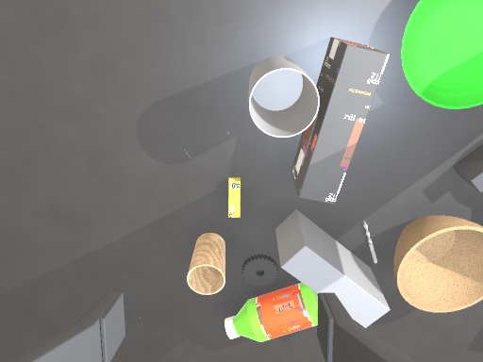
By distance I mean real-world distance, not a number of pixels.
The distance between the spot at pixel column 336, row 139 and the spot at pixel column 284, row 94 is 90 millimetres.
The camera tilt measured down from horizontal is 64°.
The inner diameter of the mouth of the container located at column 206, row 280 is 43 millimetres.
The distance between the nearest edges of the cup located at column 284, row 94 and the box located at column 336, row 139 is 12 millimetres.
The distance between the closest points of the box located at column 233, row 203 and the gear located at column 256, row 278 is 72 millimetres.
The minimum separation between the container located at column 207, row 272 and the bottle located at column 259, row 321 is 75 millimetres.
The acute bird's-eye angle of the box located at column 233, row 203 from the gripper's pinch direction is 88°.
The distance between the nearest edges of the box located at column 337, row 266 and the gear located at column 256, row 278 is 38 millimetres.
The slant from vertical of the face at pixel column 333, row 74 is 1°.
